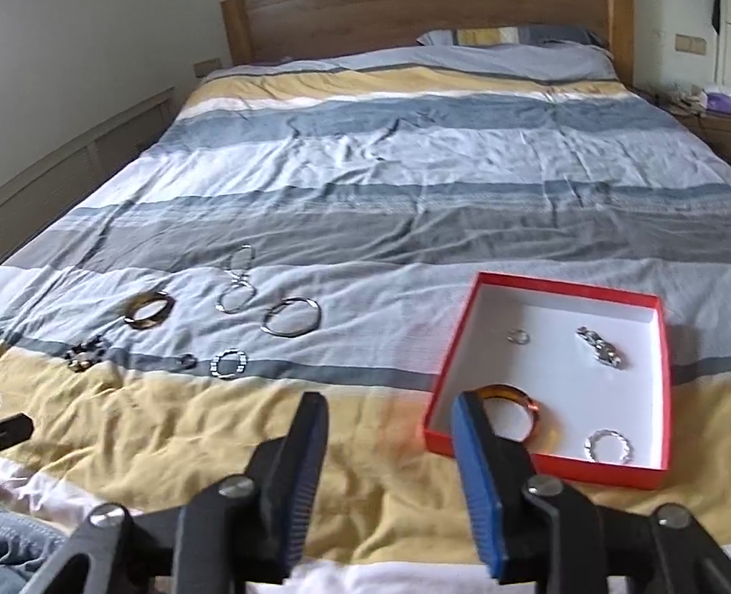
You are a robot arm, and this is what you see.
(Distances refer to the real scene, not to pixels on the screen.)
distance from the spot at <305, 449> to the spot at <625, 73> is roughly 204.3 centimetres
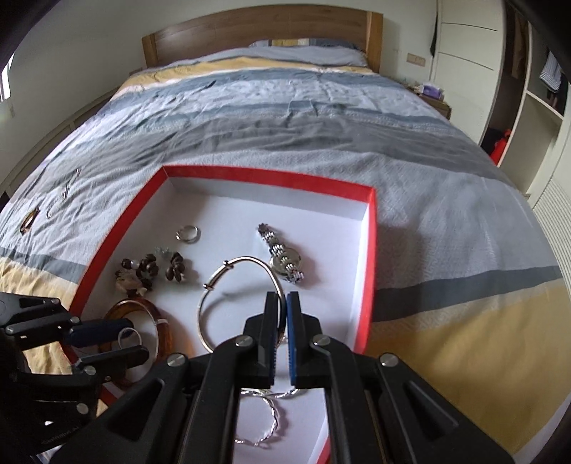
distance from the spot at <132, 350> to the spot at <154, 184> is roughly 15.7 centimetres
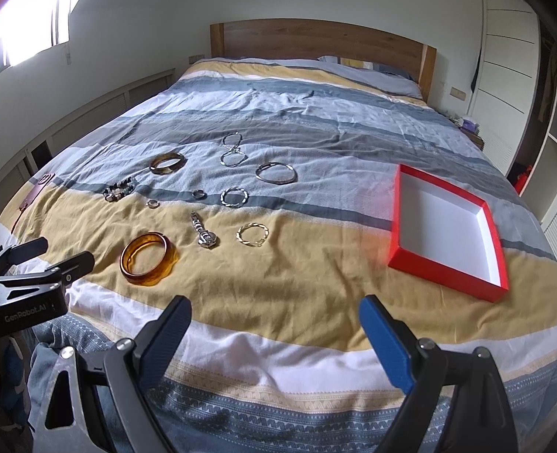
distance from the spot at <250, 345> to the spot at <270, 393> is roughly 5.1 centimetres
